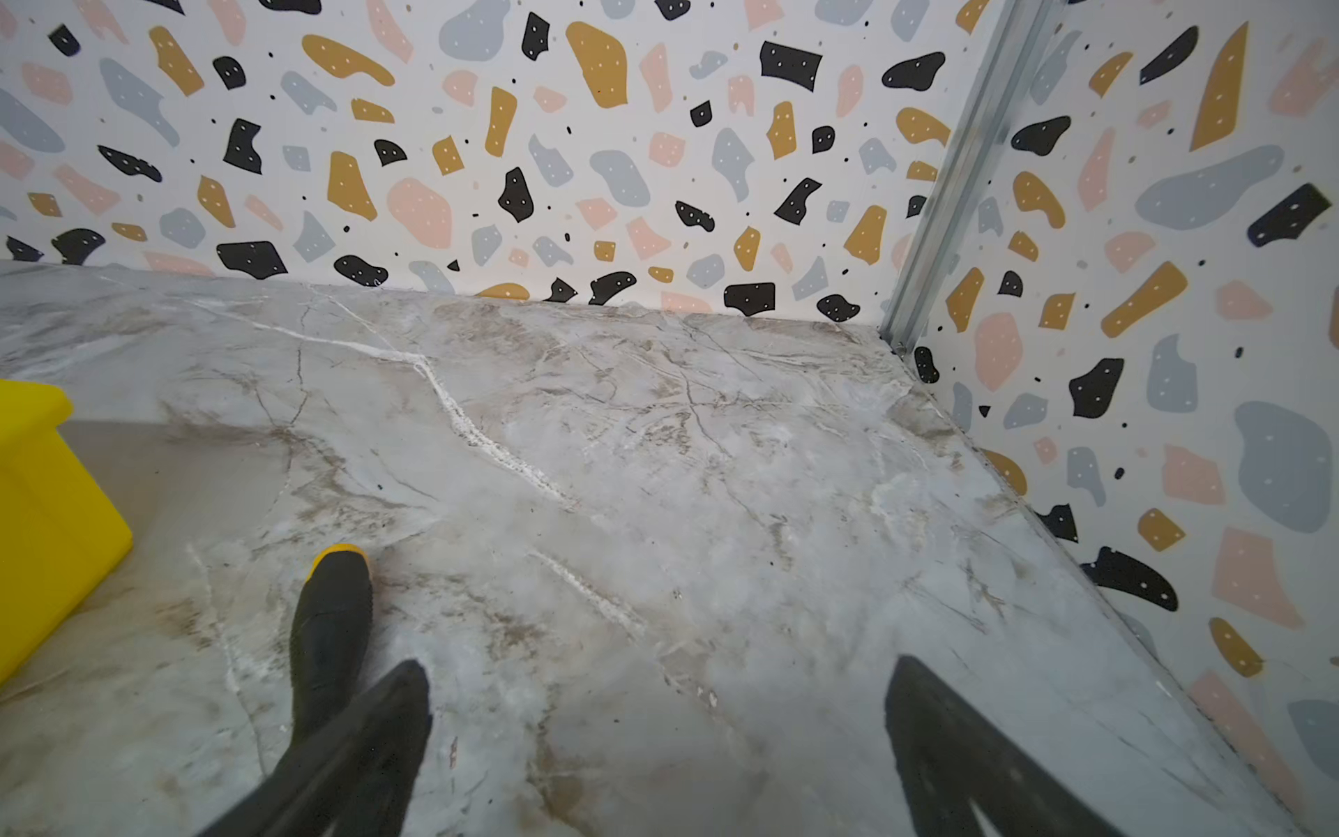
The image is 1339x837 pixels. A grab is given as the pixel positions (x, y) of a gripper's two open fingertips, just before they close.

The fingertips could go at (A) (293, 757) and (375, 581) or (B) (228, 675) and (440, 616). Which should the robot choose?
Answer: B

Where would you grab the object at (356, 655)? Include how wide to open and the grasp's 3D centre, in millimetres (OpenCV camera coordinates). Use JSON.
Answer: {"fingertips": [[271, 662], [405, 630]], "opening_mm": 46, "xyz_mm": [-126, 86, 186]}

